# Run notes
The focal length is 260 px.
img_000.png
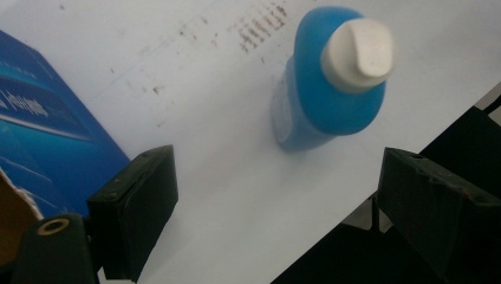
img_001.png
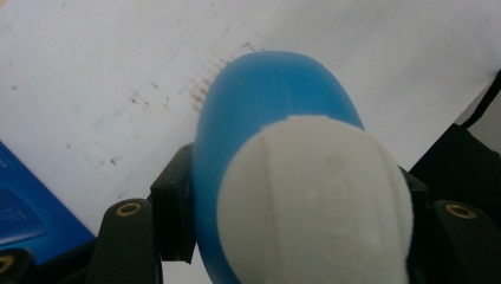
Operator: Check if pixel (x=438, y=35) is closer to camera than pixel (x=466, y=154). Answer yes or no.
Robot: yes
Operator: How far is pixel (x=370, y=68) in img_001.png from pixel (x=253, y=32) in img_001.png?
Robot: They're about 14.8 centimeters apart.
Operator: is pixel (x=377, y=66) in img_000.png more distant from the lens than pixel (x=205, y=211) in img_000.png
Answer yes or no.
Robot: no
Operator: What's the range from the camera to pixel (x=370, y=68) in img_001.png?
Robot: Around 30.8 centimeters.
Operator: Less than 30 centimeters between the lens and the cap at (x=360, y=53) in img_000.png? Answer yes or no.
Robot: yes
